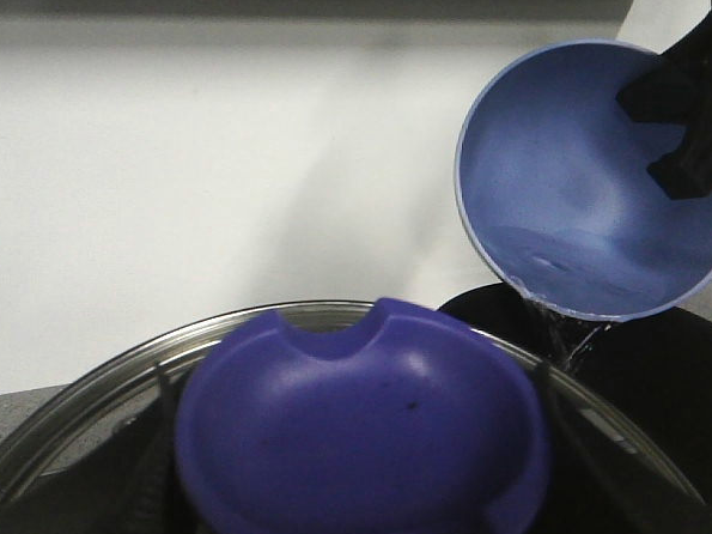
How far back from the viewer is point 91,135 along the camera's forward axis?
405 mm

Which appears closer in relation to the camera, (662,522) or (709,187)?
(662,522)

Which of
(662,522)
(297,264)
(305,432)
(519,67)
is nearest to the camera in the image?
(662,522)

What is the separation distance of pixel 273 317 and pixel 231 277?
1.232 feet

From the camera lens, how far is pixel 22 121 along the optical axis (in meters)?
0.388

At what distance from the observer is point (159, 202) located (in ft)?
1.440

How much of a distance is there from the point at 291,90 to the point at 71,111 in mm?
149

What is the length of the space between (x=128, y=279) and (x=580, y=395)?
415 millimetres

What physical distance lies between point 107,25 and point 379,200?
0.775 ft

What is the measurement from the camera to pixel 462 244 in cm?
54.0

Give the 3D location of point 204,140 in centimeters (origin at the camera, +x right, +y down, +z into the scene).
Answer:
(-11.1, -9.2, 42.9)

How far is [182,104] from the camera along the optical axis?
41.4 centimetres

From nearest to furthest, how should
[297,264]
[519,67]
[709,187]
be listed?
[709,187] → [519,67] → [297,264]

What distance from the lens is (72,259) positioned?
0.438 meters

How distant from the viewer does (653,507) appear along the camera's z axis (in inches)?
2.95

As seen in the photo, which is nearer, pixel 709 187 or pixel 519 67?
pixel 709 187

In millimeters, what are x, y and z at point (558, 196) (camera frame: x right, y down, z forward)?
(120, -41, 347)

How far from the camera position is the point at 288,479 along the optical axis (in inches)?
3.80

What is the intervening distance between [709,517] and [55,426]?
146 millimetres

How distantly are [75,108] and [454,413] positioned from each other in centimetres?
37.5

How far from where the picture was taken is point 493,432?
0.104 metres

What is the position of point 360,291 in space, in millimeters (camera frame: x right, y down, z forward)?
(4, 22, 529)
